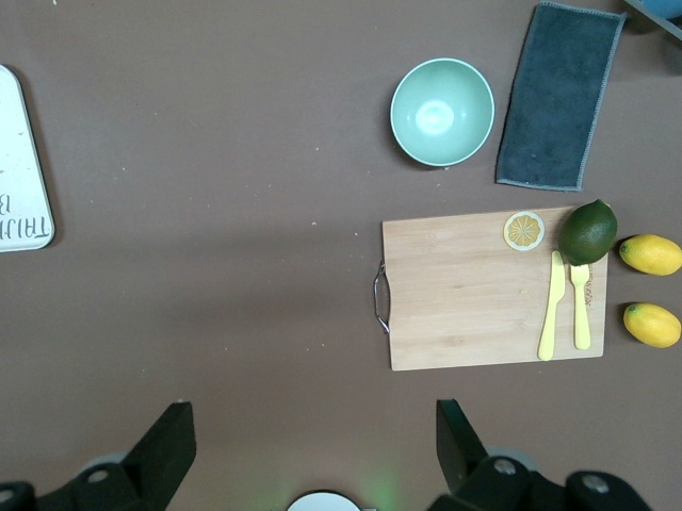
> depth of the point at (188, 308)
About 64.4 cm.
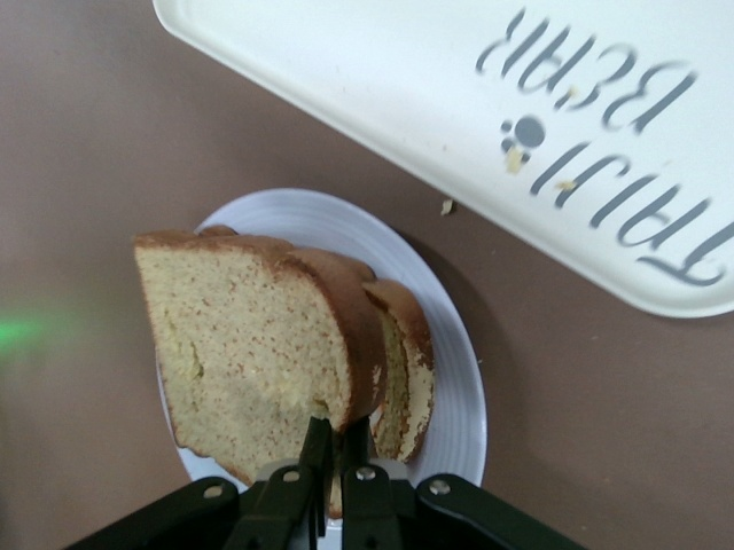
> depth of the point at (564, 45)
About 18.6 cm.
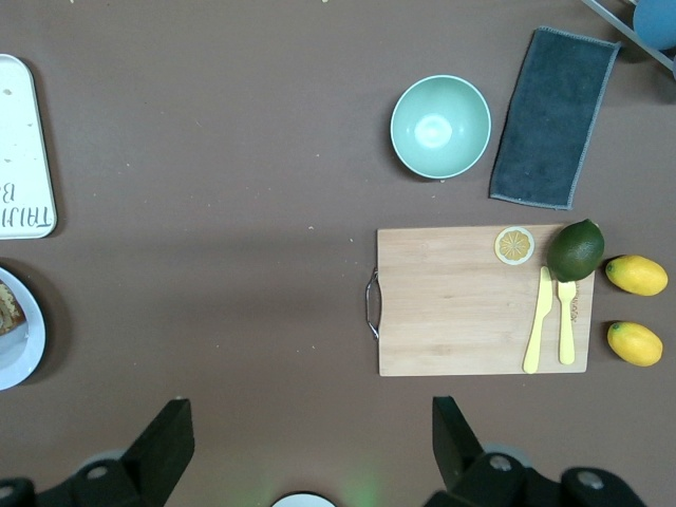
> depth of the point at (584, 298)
About 62.0 cm.
